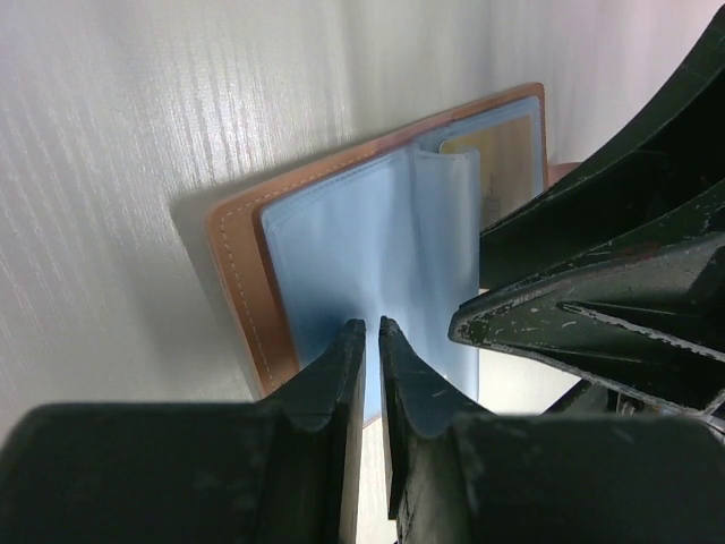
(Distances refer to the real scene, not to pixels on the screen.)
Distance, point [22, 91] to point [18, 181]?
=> 1.8 cm
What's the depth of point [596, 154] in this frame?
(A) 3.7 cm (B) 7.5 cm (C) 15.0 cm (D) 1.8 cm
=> C
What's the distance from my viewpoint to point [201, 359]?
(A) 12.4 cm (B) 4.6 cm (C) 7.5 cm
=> A
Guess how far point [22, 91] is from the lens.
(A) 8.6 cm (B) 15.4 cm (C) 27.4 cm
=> A
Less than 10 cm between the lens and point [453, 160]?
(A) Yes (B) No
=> B
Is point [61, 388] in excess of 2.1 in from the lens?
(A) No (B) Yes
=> B
